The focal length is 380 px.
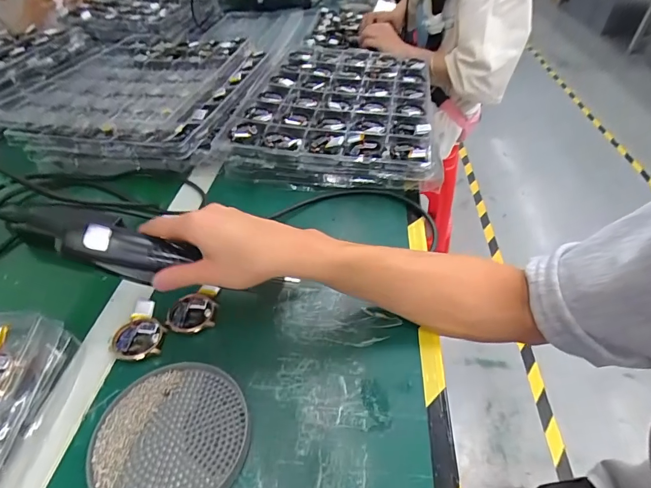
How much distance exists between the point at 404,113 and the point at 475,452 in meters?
0.862

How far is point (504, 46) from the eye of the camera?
2.622 ft

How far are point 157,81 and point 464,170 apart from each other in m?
1.553

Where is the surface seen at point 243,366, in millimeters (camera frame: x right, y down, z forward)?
(-74, 112, 345)

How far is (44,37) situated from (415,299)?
0.938 m

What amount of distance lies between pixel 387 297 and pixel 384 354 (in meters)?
0.057

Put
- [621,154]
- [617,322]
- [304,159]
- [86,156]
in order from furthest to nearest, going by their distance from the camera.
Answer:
1. [621,154]
2. [86,156]
3. [304,159]
4. [617,322]

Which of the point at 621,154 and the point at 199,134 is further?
the point at 621,154

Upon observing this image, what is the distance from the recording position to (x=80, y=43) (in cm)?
83.3

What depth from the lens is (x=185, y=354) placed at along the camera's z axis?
357 millimetres

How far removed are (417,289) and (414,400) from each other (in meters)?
0.095

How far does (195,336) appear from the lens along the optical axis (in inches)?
14.57

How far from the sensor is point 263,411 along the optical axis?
316 mm

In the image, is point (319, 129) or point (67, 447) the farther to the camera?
point (319, 129)

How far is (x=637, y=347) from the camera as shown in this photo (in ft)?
0.992

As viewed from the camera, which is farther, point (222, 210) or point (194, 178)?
point (194, 178)

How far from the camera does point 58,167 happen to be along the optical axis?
0.562 meters

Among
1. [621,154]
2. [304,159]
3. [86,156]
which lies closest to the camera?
[304,159]

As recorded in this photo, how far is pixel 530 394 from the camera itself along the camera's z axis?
3.430 feet

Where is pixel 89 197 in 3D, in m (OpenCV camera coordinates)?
(-0.340, -0.066, 0.548)

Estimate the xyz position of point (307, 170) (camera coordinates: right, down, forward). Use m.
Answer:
(-0.025, -0.102, 0.526)

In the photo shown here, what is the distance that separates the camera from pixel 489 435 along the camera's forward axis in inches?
38.97

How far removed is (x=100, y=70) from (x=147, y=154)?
40.0cm
